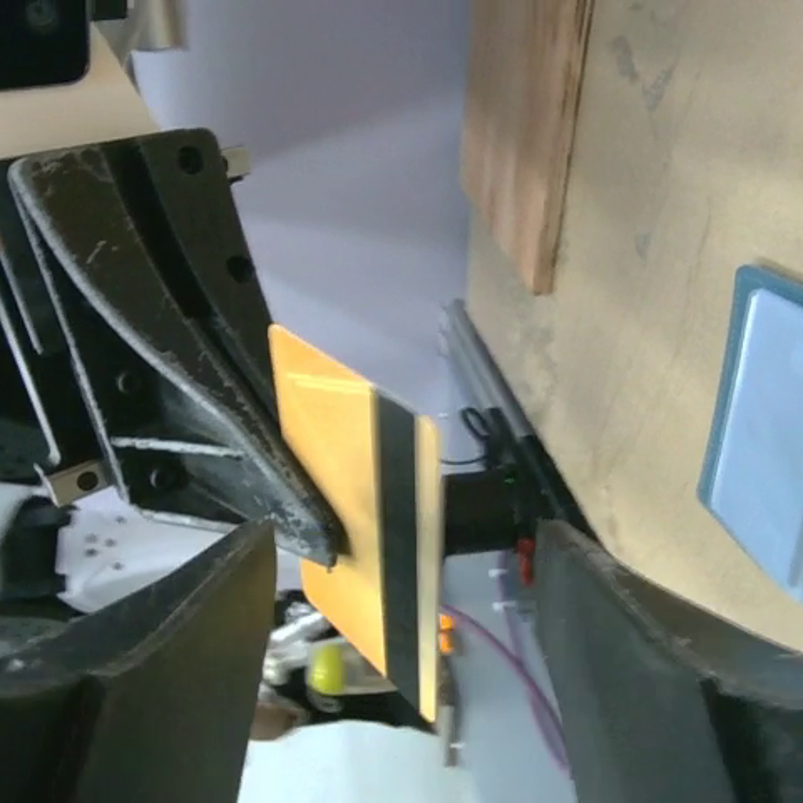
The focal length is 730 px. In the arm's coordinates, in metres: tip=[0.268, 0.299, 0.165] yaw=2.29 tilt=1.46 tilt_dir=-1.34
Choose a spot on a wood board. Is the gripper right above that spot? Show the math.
Wood board: at (527, 32)
Where the gripper would land: (405, 540)
Gap right in the image ≈ -0.352 m (as if seen from straight overhead; perspective puts the point's pixel right of the landing spot)
Gap up in the image ≈ 0.149 m
Image right, in the arm's axes = (cos(yaw), sin(yaw)) = (cos(2.29), sin(2.29)) = (-0.659, 0.752)
Image up, in the arm's axes = (-sin(yaw), cos(yaw)) = (-0.752, -0.659)
Move = gap right · image right + gap up · image up = -0.352 · (-0.659, 0.752) + 0.149 · (-0.752, -0.659) = (0.120, -0.363) m
New position = tip + move = (0.268, 0.299) + (0.120, -0.363) = (0.388, -0.064) m
Length of the move = √(0.120² + (-0.363)²) = 0.382 m
Lined up (within 0.02 m)? 0.382 ≥ 0.02, so no
